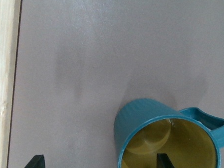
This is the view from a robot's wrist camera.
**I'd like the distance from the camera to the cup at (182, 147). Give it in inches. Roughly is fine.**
The cup at (182, 147) sits about 8 in away.

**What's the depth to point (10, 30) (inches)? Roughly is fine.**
Maybe 8 in.

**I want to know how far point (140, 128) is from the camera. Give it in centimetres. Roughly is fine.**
15 cm or so.

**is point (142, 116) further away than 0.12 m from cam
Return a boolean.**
true

